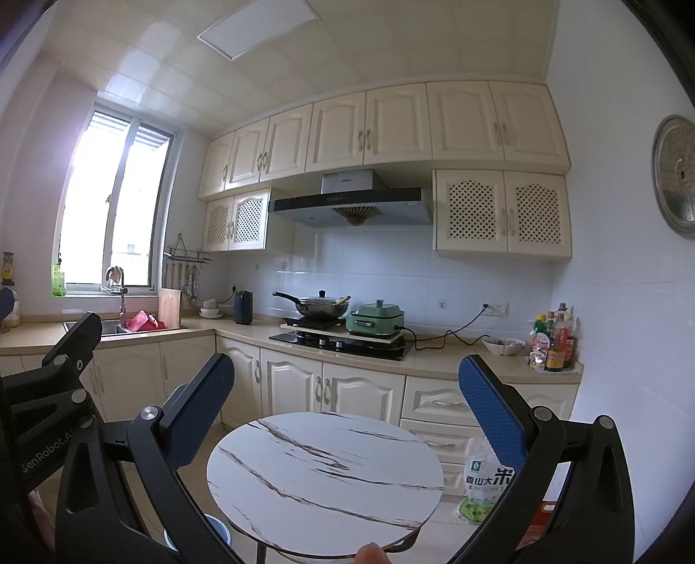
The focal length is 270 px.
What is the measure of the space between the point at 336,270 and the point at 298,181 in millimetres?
669

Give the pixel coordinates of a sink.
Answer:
(111, 328)

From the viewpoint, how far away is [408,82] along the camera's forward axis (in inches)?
50.31

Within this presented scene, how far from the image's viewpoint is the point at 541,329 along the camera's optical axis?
103.9cm

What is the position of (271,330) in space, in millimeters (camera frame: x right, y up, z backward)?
(-494, -339, -1736)

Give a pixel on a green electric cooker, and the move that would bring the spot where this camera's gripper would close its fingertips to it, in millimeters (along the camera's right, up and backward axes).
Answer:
[376,319], offset (148, -154, -1163)

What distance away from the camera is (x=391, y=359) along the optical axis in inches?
48.29

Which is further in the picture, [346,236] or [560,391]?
[346,236]

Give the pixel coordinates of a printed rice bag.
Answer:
(482, 482)

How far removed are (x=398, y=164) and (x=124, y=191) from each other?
196.6 centimetres

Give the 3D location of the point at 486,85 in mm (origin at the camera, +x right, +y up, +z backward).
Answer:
(818, 1130, -1097)

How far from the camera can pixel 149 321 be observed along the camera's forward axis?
1326 mm

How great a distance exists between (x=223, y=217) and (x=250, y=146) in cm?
61.0

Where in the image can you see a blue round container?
(217,529)

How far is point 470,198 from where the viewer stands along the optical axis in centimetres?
124.8

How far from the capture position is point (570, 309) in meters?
1.039

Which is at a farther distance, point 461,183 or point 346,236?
point 346,236

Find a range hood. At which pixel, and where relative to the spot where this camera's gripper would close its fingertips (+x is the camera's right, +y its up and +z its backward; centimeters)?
(352, 204), offset (3.3, 40.9, -116.5)

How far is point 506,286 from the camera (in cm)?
145.5

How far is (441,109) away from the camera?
1.204 meters

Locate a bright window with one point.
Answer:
(115, 204)

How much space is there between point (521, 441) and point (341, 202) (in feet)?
4.375

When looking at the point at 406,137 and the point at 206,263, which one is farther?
the point at 206,263
